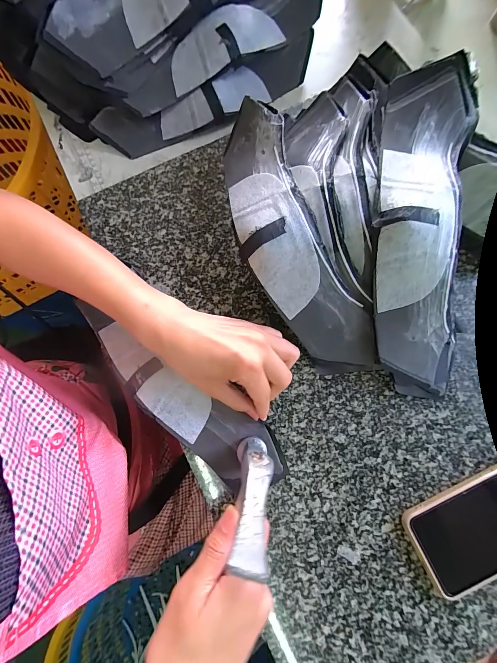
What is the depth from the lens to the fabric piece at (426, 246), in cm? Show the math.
Edge pixels: (439, 60), (407, 396)
Actual size across the view ≈ 31.0 cm
Size in pixels = √((439 − 407)² + (396 − 60)²) = 338 px
Focal length ≈ 300 px
Depth = focal length × actual size ÷ size in pixels = 300 × 31.0 ÷ 338 = 27.5 cm
